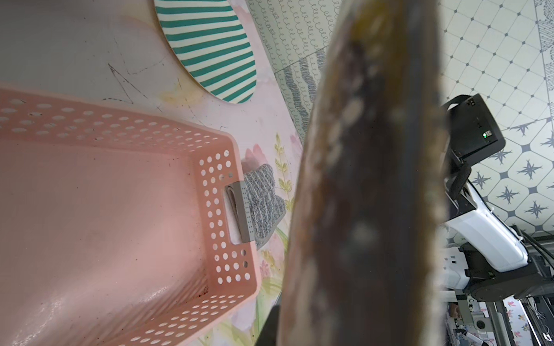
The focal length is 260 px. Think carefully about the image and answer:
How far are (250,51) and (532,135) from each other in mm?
696

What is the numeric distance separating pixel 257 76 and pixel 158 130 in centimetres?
36.8

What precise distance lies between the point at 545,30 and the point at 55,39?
82.8 centimetres

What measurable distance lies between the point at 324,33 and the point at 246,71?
262 millimetres

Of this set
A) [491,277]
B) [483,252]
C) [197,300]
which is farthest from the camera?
[491,277]

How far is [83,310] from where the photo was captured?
27.3 centimetres

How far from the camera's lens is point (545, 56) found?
0.501 metres

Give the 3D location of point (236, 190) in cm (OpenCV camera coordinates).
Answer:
(-5.4, 2.2, 37.9)

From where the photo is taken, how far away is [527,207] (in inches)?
24.49

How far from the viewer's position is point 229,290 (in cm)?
36.9

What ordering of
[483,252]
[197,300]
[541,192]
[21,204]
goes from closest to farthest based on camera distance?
1. [21,204]
2. [197,300]
3. [483,252]
4. [541,192]

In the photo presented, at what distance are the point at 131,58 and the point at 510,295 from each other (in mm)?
710

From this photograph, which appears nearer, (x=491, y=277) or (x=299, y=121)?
(x=491, y=277)

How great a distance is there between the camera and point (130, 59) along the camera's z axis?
376 mm

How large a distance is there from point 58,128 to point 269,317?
0.273 metres

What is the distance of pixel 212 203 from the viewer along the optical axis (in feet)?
1.298

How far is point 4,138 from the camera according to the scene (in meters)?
0.259

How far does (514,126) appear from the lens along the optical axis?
0.572m

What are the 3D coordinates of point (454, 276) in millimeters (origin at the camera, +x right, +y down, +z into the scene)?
(345, 188, 478)

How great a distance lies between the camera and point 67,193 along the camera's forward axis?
0.939 feet

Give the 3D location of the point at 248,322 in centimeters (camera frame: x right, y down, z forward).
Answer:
(-4.2, 22.5, 43.7)

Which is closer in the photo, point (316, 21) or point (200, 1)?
point (200, 1)

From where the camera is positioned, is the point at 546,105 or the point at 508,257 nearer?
the point at 508,257
